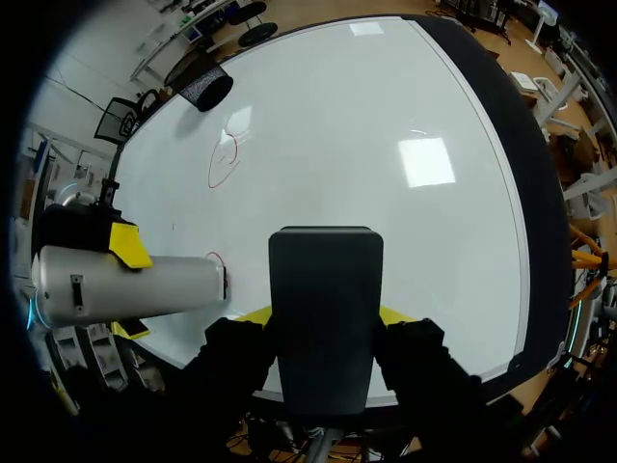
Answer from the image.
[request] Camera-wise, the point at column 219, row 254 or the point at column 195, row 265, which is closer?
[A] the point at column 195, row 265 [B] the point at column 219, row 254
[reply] [A]
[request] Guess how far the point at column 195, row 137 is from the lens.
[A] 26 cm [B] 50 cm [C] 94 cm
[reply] [A]
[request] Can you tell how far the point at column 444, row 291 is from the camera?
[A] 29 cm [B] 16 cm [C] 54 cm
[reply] [B]
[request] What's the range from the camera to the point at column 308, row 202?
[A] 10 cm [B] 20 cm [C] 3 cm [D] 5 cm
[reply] [B]
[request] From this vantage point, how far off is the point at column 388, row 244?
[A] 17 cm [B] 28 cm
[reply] [A]
